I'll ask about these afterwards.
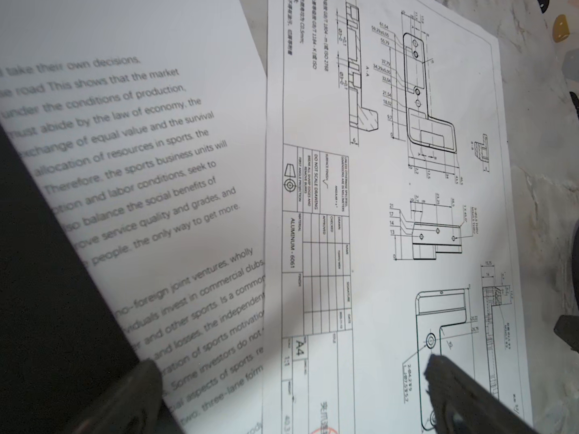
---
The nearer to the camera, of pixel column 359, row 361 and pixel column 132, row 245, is pixel column 132, row 245.
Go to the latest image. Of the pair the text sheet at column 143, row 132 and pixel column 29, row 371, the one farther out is the text sheet at column 143, row 132.
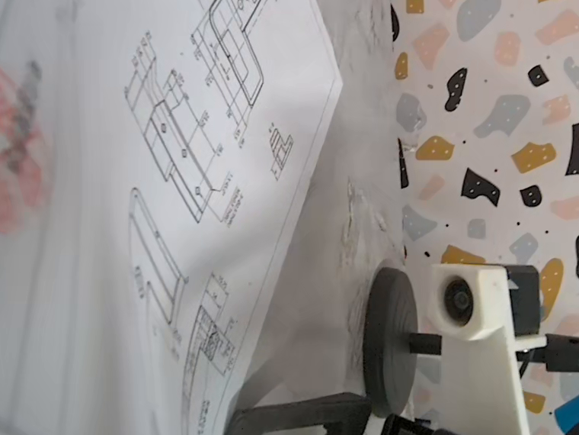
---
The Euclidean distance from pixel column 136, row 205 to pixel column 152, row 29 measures 56 millimeters.
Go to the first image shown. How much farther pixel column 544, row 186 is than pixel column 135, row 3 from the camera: 130 millimeters.
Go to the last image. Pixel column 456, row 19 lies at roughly 501 millimeters from the camera.
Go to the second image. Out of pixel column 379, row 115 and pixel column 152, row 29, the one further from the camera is pixel column 379, row 115.
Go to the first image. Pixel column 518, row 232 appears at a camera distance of 213 millimeters.
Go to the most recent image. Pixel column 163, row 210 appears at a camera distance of 183 millimeters.
